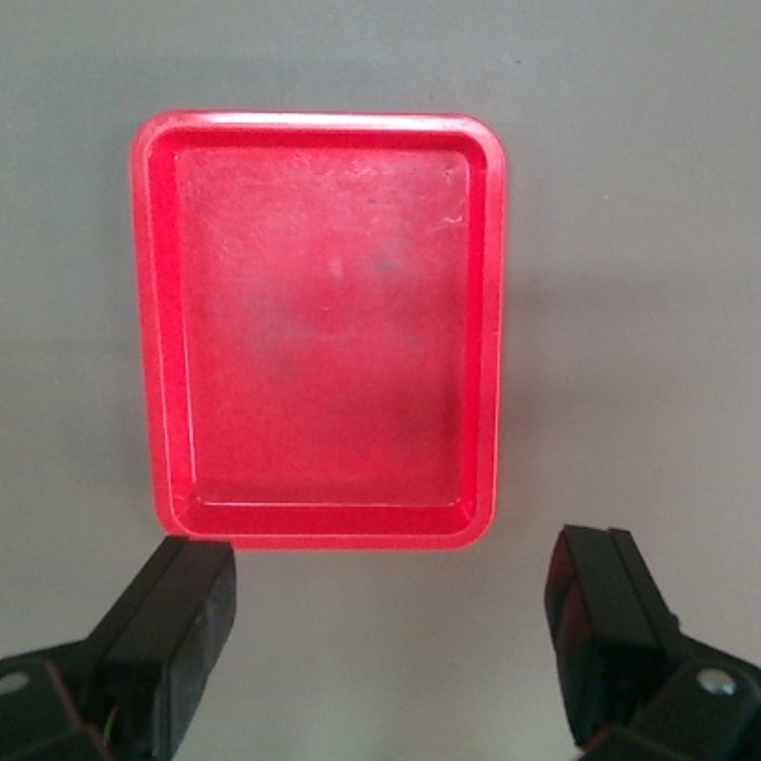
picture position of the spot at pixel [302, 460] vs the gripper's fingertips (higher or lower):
higher
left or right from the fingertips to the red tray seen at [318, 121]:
left
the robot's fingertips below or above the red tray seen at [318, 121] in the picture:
below
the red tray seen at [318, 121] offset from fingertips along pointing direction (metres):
0.368
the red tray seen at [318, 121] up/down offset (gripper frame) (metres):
up 0.158
